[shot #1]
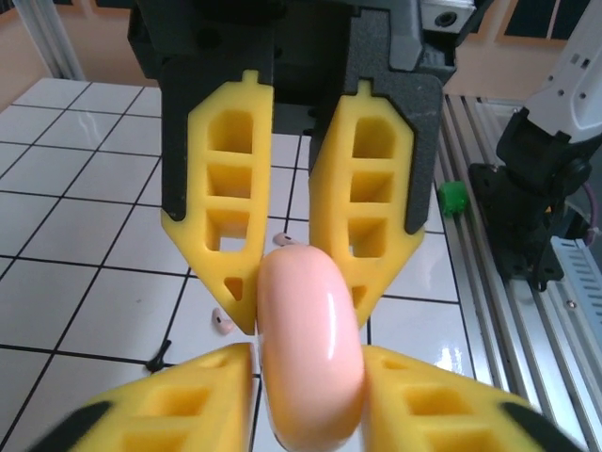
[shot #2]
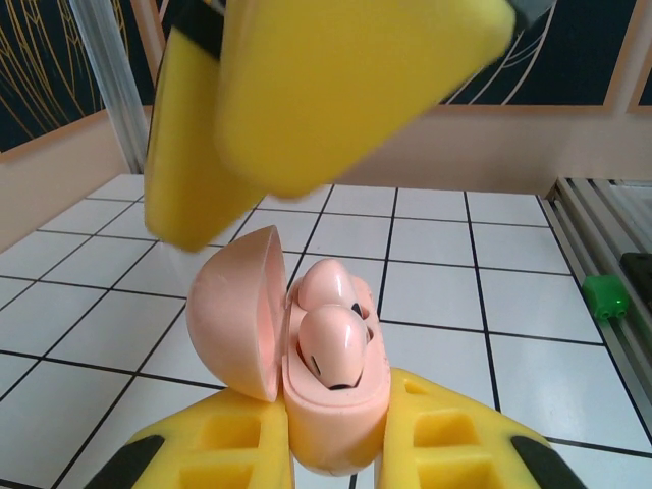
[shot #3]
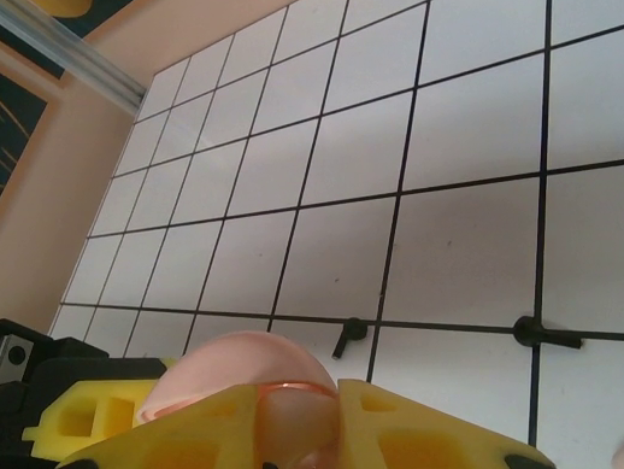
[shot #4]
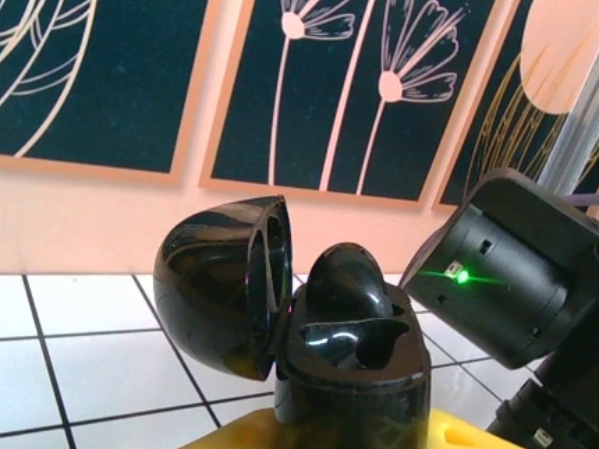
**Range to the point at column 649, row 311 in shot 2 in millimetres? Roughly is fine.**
382 millimetres

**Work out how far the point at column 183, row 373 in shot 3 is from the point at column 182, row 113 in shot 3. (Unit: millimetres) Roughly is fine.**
607 millimetres

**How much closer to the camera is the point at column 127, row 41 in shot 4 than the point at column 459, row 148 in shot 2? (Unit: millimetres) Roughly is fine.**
160 millimetres

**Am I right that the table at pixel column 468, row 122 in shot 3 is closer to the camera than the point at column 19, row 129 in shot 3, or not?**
yes

